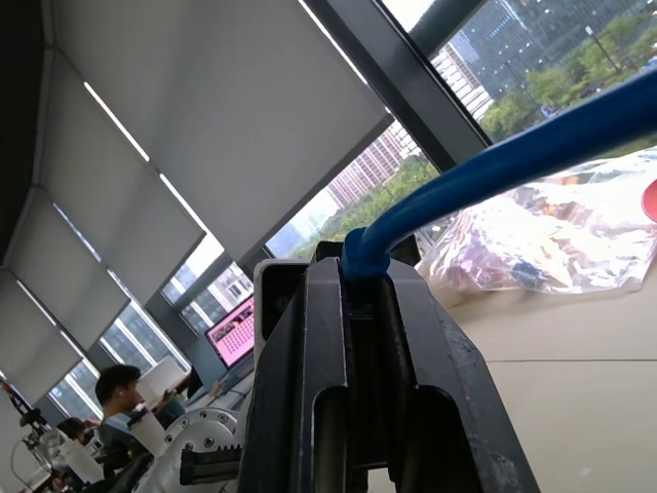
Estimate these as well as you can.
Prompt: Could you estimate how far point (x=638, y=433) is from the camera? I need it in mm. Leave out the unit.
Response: 250

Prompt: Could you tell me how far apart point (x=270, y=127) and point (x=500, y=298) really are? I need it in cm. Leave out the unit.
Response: 118.2

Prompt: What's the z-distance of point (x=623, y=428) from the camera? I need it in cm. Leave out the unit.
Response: 26.0

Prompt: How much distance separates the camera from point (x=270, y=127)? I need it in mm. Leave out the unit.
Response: 1504

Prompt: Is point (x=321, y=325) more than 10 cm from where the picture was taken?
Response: no

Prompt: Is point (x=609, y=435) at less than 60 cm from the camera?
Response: yes

